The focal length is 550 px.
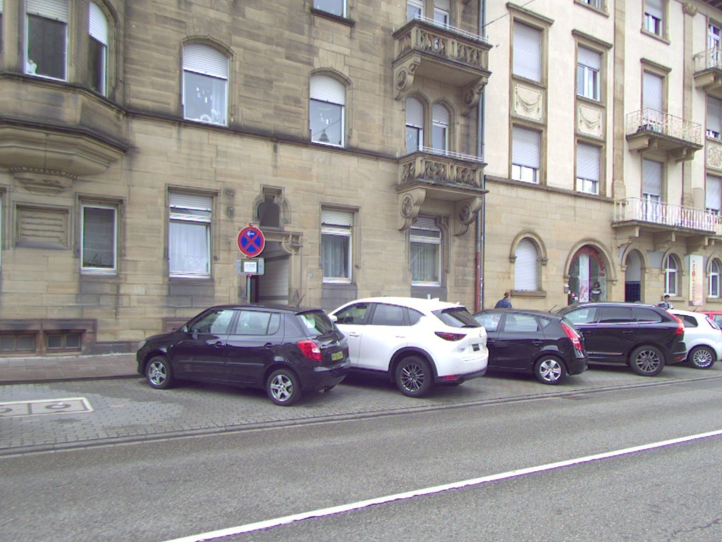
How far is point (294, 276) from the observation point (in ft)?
50.1

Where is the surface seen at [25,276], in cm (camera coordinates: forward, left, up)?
(1177, 721, -12)

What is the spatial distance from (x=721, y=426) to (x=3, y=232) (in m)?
13.2

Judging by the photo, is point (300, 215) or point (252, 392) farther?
point (300, 215)

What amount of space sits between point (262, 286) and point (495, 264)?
808cm

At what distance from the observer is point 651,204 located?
2275 centimetres

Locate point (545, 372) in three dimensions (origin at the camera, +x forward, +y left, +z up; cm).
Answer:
(1151, -382, -203)

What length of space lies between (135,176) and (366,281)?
6855 mm

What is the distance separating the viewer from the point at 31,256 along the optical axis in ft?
38.8

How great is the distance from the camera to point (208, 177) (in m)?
14.0

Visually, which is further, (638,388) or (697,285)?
(697,285)

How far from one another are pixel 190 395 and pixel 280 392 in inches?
57.0

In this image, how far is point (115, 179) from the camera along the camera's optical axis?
12.8 meters

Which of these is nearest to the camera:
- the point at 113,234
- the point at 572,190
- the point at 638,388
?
the point at 638,388

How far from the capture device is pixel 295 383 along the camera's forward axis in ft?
27.8

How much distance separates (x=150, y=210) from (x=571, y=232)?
50.6 ft

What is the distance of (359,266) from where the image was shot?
53.4ft

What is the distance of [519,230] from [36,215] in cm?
1490

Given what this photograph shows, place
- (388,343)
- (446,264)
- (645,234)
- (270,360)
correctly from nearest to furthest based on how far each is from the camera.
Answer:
(270,360)
(388,343)
(446,264)
(645,234)

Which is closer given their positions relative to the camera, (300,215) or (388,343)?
(388,343)

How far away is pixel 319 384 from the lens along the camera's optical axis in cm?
877

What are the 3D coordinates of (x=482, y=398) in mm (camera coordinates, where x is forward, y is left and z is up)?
(9663, -2122, -2145)

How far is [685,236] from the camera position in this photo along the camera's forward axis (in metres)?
25.4
